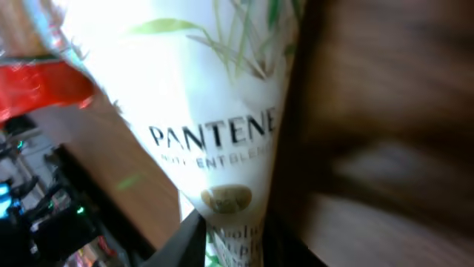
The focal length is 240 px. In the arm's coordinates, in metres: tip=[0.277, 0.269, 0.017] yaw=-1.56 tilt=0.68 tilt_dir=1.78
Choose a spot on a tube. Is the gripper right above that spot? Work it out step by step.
Tube: at (187, 59)
Going straight down, the gripper lands at: (234, 220)
Gap right in the image ≈ -0.008 m
Gap up in the image ≈ 0.063 m
Image right, in the arm's axes = (cos(yaw), sin(yaw)) = (cos(-1.56), sin(-1.56)) = (0.011, -1.000)
Image up, in the arm's axes = (-sin(yaw), cos(yaw)) = (1.000, 0.011)
Move = gap right × image right + gap up × image up = -0.008 × (0.011, -1.000) + 0.063 × (1.000, 0.011) = (0.063, 0.009) m
New position = tip + move = (0.277, 0.269) + (0.063, 0.009) = (0.340, 0.278) m
Length of the move = √(0.063² + 0.009²) = 0.064 m
Lined up (within 0.02 m)? 0.064 ≥ 0.02, so no
